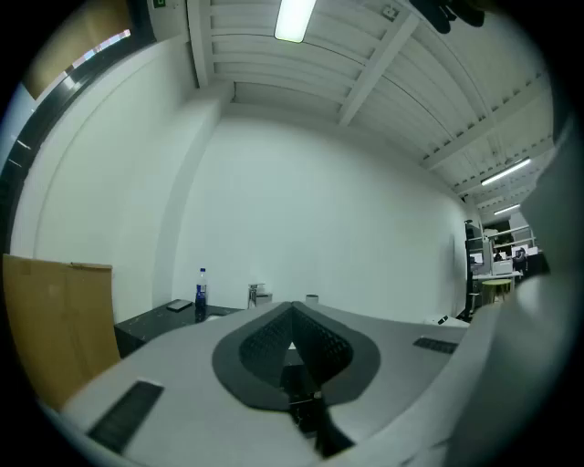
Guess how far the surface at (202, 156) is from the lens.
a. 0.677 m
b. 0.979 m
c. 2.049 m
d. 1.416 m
b
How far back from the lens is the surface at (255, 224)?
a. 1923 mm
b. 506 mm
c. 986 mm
c
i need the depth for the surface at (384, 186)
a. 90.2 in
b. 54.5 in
b
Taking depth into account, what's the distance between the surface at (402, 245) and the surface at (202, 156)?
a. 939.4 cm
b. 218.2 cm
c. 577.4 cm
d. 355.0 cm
b
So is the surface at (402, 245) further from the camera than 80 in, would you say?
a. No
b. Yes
a
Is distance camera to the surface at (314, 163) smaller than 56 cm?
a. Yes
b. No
b
